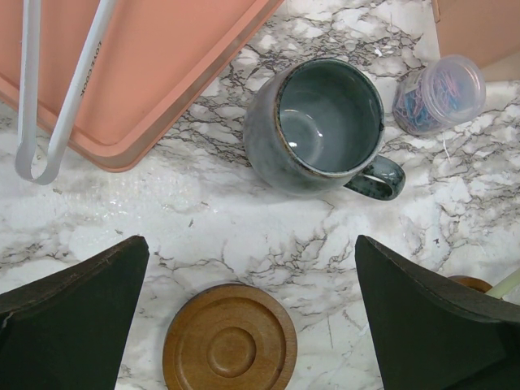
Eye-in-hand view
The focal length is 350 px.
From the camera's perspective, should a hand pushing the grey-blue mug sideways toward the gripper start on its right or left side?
Right

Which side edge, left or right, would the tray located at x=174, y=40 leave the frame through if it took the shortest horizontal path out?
Left

